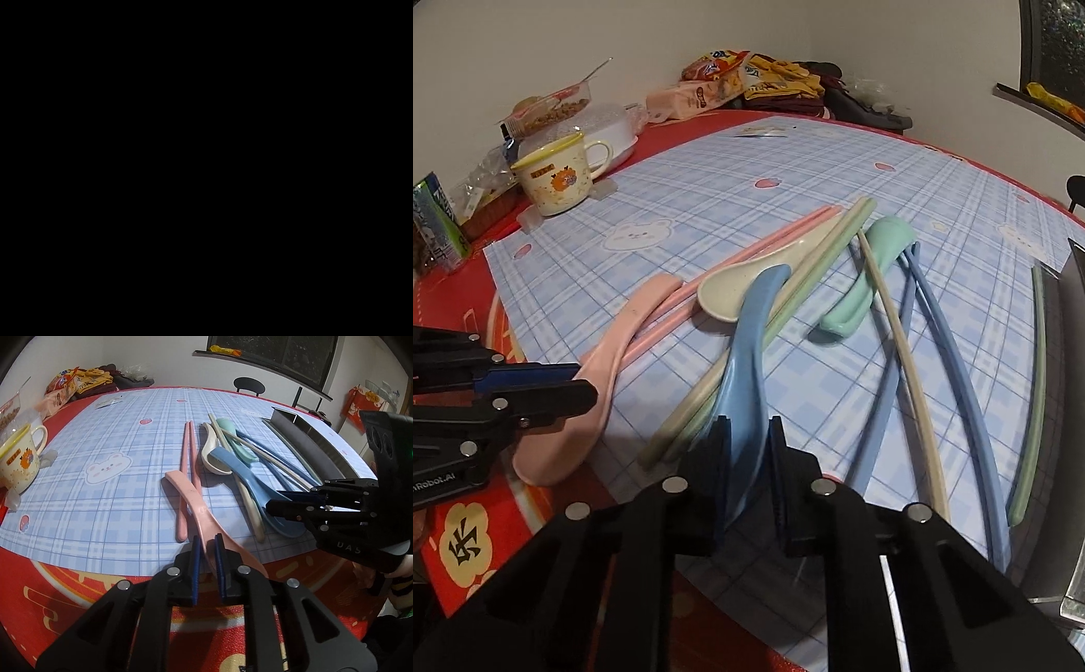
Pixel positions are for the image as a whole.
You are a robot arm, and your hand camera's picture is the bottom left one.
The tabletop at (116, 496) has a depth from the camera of 0.149 m.
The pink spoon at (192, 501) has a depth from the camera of 0.142 m.
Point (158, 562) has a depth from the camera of 0.117 m.
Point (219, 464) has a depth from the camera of 0.182 m.
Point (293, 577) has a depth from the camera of 0.121 m.
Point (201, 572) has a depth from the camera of 0.117 m.
